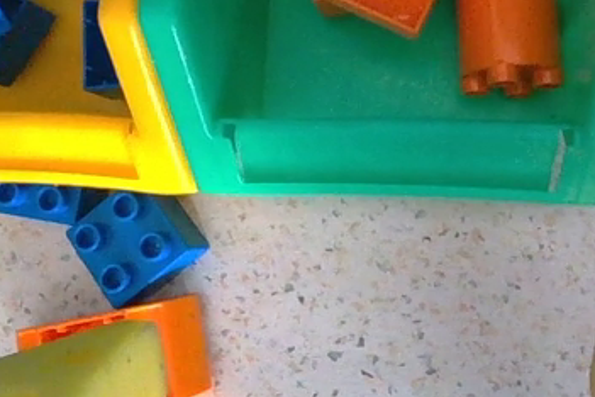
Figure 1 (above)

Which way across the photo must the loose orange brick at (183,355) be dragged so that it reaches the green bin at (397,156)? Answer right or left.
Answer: right
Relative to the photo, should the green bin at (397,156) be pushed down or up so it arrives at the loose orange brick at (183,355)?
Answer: down
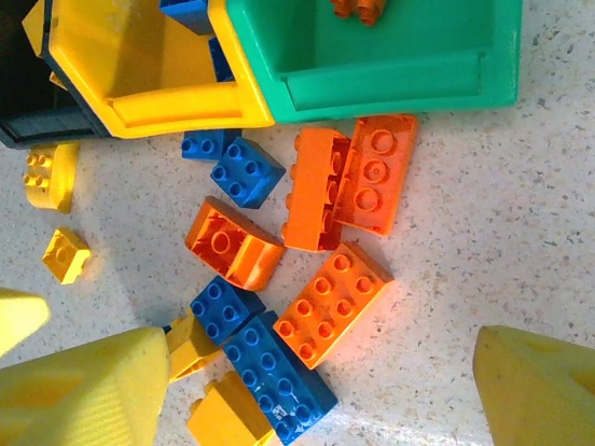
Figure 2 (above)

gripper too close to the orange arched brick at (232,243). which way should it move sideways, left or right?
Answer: right
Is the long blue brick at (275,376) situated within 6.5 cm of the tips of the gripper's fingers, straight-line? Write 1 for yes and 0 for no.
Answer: 0
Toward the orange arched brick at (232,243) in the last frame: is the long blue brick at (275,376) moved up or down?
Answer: up
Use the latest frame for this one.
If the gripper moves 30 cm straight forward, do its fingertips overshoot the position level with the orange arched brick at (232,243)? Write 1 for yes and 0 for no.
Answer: 1
